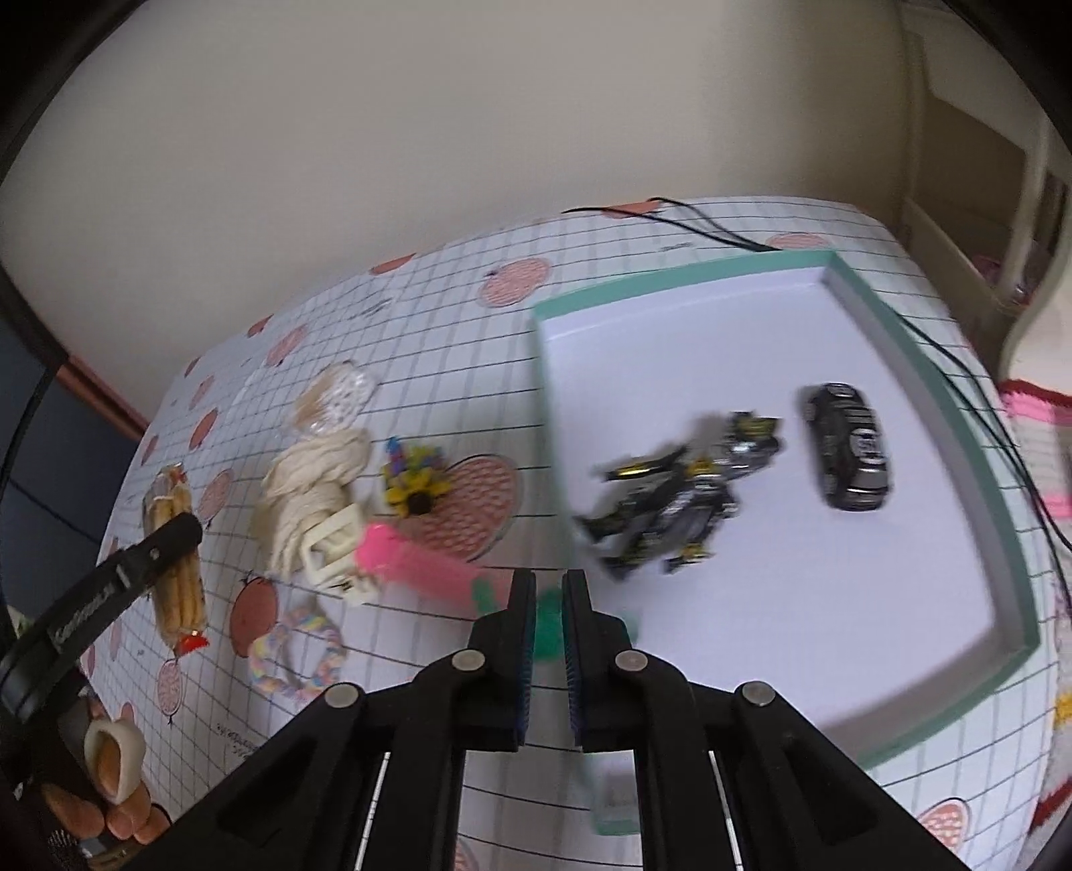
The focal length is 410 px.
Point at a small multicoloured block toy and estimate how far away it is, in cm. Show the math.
Position in the image: (415, 470)
Edge pixels: (410, 445), (422, 514)
Size in the image = √((422 - 410)² + (514 - 445)²) = 70 px
Real size ≈ 4.0 cm
Distance = focal length × real size / size in the image = 410 × 4.0 / 70 = 23.4 cm
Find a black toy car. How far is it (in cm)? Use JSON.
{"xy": [854, 463], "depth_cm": 14.7}
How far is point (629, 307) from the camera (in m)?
0.259
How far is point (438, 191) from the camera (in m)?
0.401
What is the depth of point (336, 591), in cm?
23.1
